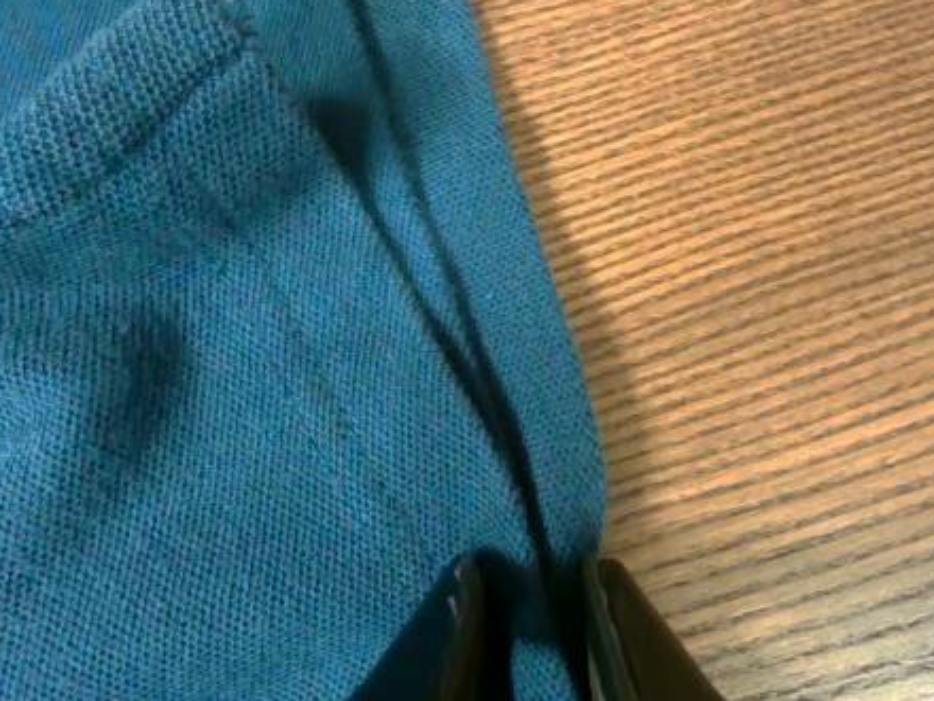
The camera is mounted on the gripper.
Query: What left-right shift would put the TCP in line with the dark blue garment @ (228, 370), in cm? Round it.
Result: Roughly 5cm to the left.
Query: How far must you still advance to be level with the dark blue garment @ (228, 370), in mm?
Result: 21mm ahead.
